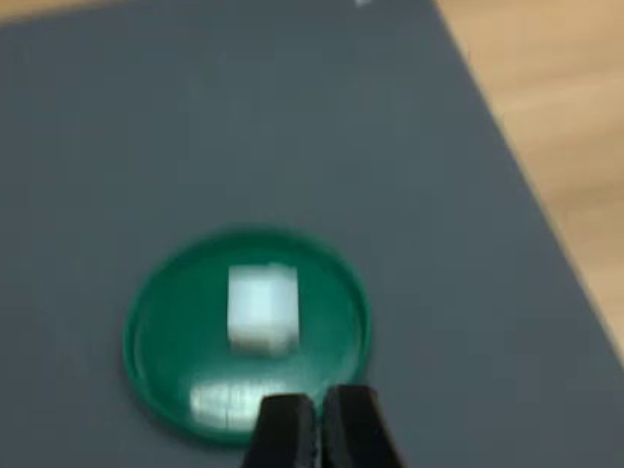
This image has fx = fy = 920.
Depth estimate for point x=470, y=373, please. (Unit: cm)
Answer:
Approximately 31.7 centimetres.
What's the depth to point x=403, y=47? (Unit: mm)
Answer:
Approximately 415 millimetres.
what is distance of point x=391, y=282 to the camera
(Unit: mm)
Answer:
Approximately 342 millimetres.
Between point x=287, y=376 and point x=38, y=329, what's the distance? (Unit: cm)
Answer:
Approximately 9.7 centimetres.
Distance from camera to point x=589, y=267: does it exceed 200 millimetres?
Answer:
Yep.
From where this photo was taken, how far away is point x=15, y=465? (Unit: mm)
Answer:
Approximately 312 millimetres.
